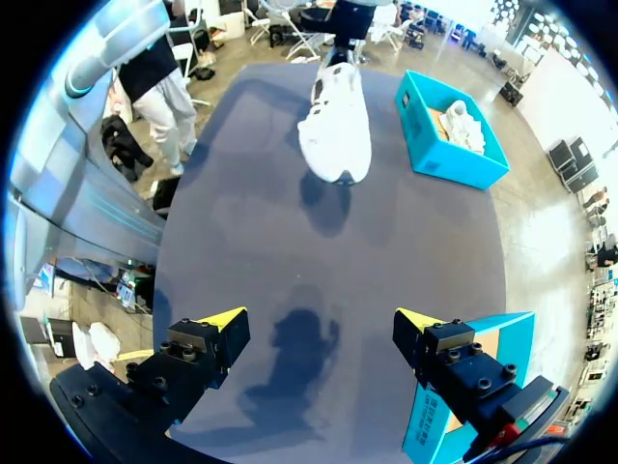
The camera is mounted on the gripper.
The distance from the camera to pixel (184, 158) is 130 cm.
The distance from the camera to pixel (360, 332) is 38 cm.
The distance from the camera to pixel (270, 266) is 41 cm.
